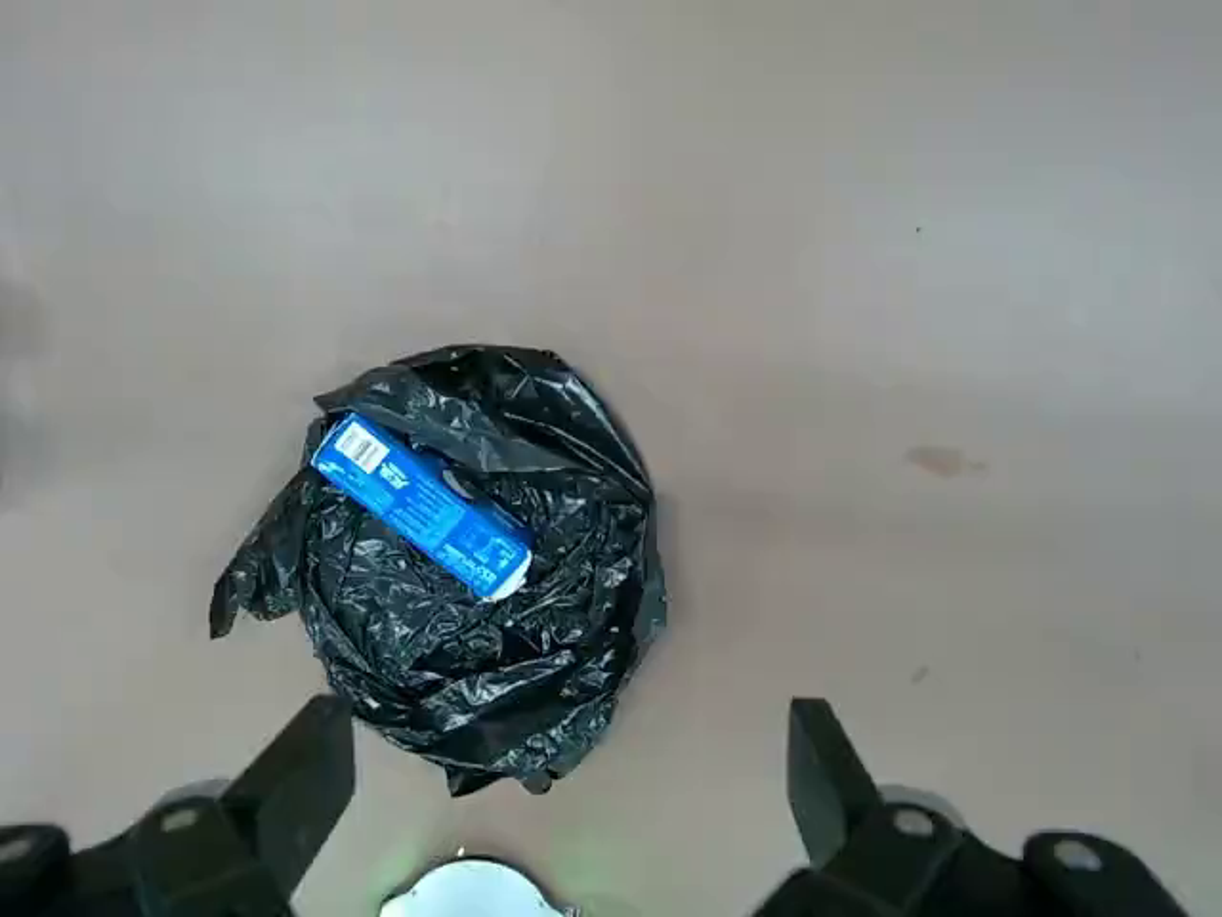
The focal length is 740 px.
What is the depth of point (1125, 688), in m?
0.689
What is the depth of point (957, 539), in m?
0.649
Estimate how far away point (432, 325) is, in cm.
59.8
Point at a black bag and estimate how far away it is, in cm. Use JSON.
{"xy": [440, 656], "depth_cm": 66.0}
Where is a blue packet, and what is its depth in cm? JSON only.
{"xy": [421, 507], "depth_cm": 57.4}
